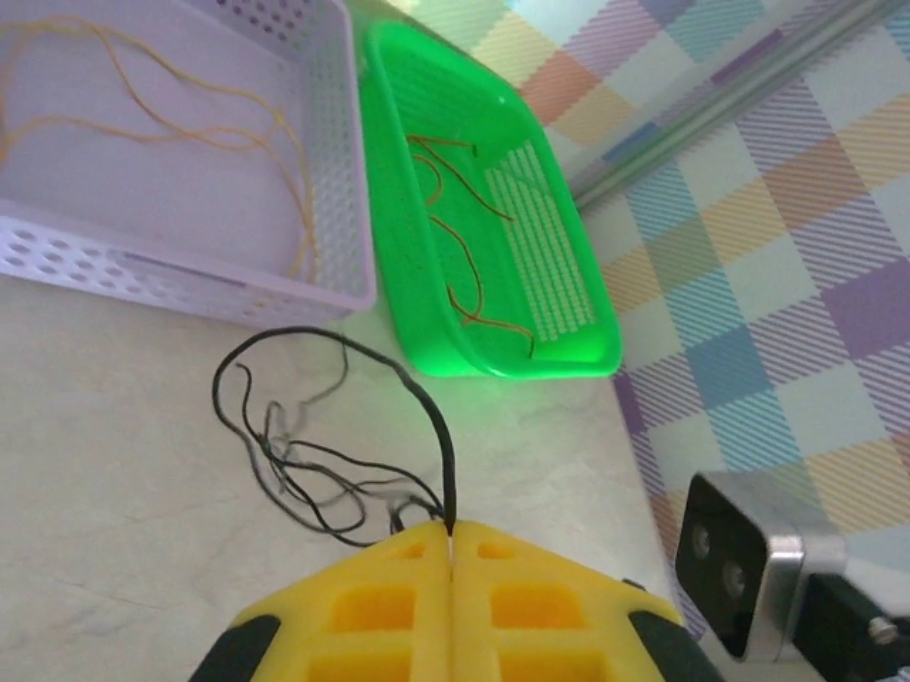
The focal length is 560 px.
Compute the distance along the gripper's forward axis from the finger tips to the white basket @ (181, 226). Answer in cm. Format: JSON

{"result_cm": 33.2}

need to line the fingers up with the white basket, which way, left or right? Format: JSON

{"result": "left"}

